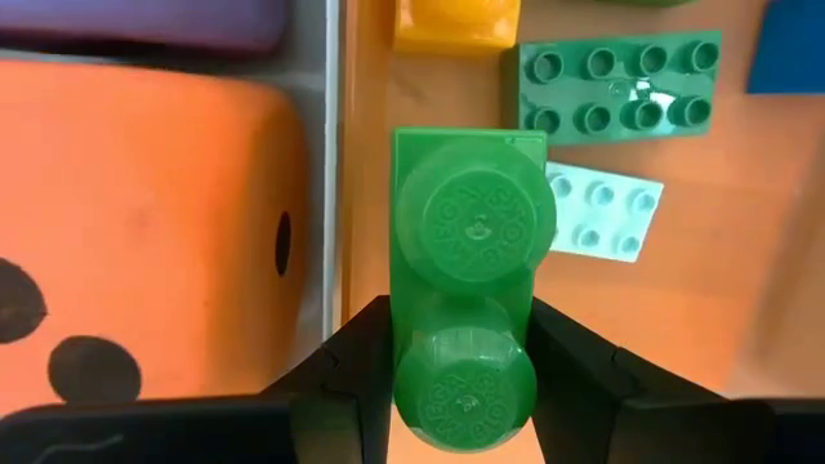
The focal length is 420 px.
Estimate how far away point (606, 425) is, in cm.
6.1
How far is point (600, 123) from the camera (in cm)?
13.6
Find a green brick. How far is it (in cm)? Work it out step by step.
Position in the image: (600, 90)
Endpoints: (502, 96), (715, 83)
Size in the image = sqrt((715 - 502)^2 + (96 - 83)^2) = 213 px
True size ≈ 6.8 cm
Depth = focal length * true size / size in the image = 420 * 6.8 / 213 = 13.4 cm
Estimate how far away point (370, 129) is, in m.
0.151
